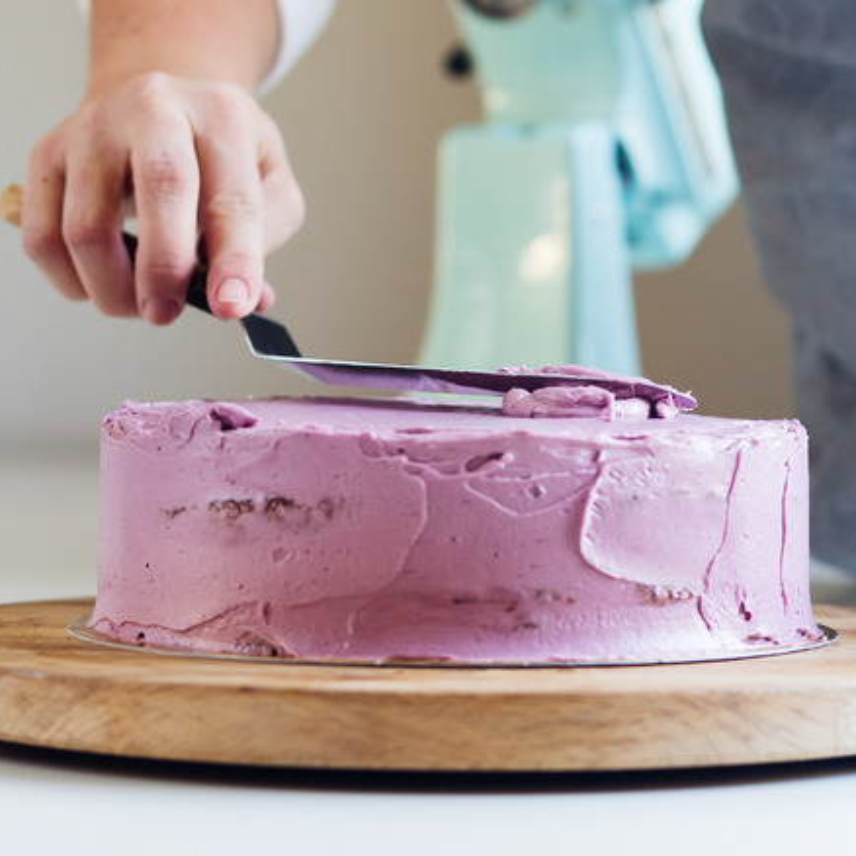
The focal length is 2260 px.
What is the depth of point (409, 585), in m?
0.62
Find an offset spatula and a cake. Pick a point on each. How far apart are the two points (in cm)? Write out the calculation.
Offset spatula: at (401, 378), depth ≈ 68.9 cm
Cake: at (452, 530), depth ≈ 62.0 cm
Difference across the image ≈ 5.0 cm
Depth difference = 68.9 - 62.0 = 6.9 cm
Straight-line distance = √(difference across the image² + depth difference²) = √(5.0² + 6.9²) = 8.5 cm
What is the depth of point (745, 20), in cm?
96.2
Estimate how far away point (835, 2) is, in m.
0.92
